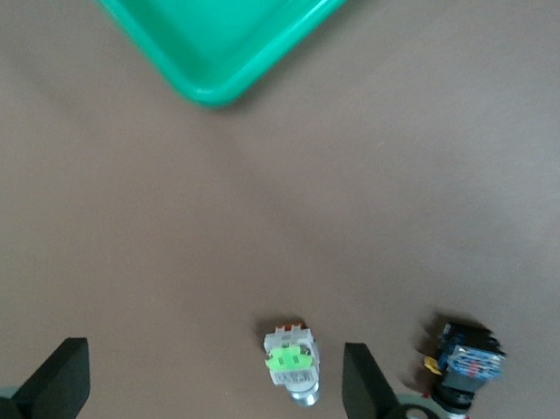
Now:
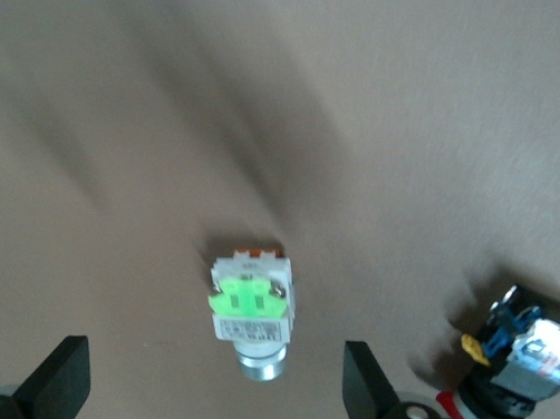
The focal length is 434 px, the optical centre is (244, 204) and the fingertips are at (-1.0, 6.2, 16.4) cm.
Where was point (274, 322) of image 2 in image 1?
[307, 369]
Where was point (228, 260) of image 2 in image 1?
[272, 334]
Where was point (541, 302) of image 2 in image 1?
[462, 331]
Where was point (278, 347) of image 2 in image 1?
[312, 383]
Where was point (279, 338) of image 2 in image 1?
[312, 378]
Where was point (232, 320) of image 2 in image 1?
[281, 372]
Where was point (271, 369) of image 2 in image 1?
[312, 397]
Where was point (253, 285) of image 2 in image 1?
[290, 350]
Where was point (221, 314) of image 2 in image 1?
[274, 369]
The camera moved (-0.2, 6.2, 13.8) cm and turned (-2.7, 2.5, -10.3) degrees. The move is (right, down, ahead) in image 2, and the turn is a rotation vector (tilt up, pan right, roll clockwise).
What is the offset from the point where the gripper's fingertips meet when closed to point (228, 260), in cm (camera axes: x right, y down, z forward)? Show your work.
Match in image 1: (272, 334)
Lens distortion: small
With the camera's turn undone = (272, 334) rotated by (2.7, -2.5, 10.3) degrees = (231, 313)
Parallax in y = 313 − 260 = 53 px
Pixels from centre = 313 − 204 = 109 px
Depth = (focal length × move down − pixels from centre × move ahead) / parallax = (434 × 6.2 − 109 × 13.8) / 53 = (2690.8 − 1504.2) / 53 = 1186.6 / 53 = 22.4 cm
Right of the camera = (x − centre x) × depth / focal length = (228 − 244) × 22.4 / 434 = -0.8 cm
Down from the camera = (y − centre y) × depth / focal length = (260 − 204) × 22.4 / 434 = 2.9 cm
From the fingertips = (right, down, depth) − fingertips = (-0.8, 2.9, 22.4) − (-1.0, 6.2, 16.4) = (0.2, -3.3, 6.0) cm
If I closed now, would that point be between the fingertips? no
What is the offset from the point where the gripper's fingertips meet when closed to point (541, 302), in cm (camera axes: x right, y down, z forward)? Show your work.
Match in image 1: (462, 331)
Lens distortion: small
With the camera's turn undone = (462, 331) rotated by (2.7, -2.5, 10.3) degrees = (413, 341)
Parallax in x = 413 − 541 = -128 px
Pixels from centre = 413 − 244 = 169 px
Depth = (focal length × move right − pixels from centre × move ahead) / parallax = (434 × (-0.2) − 169 × 13.8) / (-128) = (-86.8 − 2332.2) / (-128) = -2419 / (-128) = 18.9 cm
Right of the camera ≈ 13.1 cm
Down from the camera ≈ 4.3 cm
From the fingertips = (right, down, depth) − fingertips = (13.1, 4.3, 18.9) − (-1.0, 6.2, 16.4) = (14.1, -1.9, 2.5) cm
If I closed now, would that point be between the fingertips? no
